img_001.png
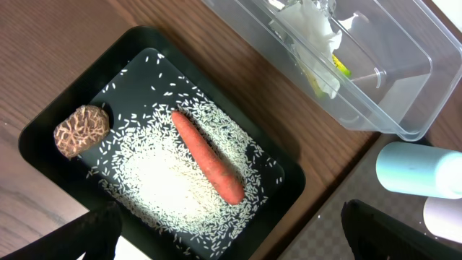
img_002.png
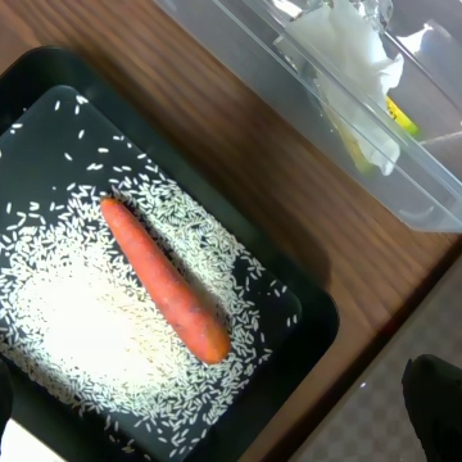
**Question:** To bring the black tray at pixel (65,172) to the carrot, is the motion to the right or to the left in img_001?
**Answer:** right

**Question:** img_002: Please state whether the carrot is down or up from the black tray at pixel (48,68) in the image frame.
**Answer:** down

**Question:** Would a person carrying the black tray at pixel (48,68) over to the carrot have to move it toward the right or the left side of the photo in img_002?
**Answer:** right

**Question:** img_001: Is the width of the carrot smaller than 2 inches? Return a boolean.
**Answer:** True

